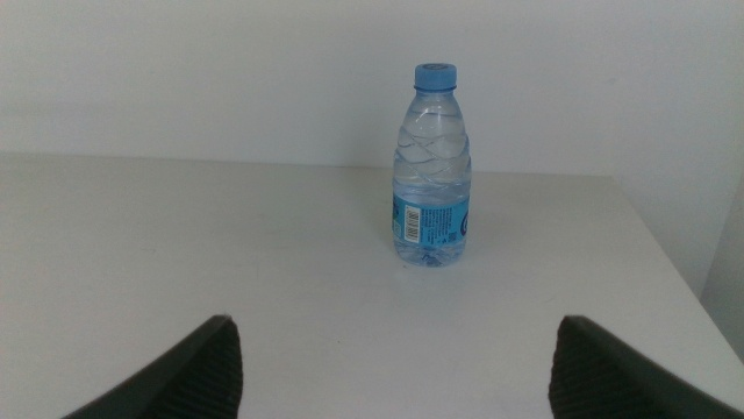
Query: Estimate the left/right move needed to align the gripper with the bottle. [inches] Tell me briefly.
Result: Taken left-right from the claw, the bottle is located 1.6 inches right.
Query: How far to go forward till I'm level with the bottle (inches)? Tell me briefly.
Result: The remaining forward travel before the fingers are even with the bottle is 11.7 inches.
